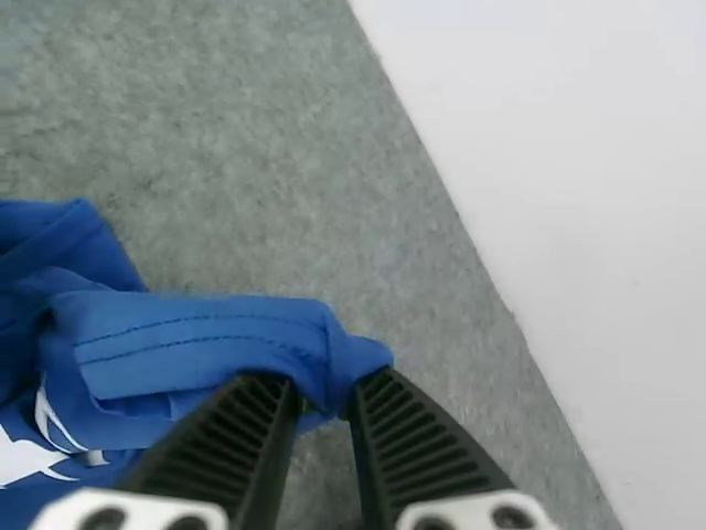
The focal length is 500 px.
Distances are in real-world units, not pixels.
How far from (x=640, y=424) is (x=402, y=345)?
0.258 meters

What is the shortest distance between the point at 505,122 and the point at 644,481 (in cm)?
39.2

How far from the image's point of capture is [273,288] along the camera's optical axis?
0.373m

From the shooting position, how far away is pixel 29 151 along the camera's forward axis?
300 mm

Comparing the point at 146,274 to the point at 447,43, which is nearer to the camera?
the point at 146,274

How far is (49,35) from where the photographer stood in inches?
12.59

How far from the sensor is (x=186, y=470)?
0.271 ft

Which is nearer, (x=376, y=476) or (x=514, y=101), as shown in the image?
(x=376, y=476)

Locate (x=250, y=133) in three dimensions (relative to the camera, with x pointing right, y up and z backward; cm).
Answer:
(-8.9, 10.4, -39.0)

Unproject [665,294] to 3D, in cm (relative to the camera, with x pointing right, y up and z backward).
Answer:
(25.5, -2.4, -42.2)

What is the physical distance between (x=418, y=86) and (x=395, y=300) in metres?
0.210

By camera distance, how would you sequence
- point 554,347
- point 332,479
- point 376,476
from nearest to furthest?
point 376,476 → point 332,479 → point 554,347

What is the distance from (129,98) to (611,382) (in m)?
0.484

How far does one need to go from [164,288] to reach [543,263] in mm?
339

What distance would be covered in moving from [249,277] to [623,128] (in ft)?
1.020

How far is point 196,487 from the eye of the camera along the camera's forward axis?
0.264ft

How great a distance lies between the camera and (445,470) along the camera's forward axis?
0.087 metres

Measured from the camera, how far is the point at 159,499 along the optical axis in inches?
2.93

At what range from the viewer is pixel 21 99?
0.996 feet

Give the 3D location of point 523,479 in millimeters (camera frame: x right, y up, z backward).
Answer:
(154, -207, -483)

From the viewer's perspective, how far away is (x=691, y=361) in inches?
17.03

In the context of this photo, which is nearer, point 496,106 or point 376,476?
point 376,476

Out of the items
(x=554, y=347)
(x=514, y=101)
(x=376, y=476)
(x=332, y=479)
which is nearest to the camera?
(x=376, y=476)
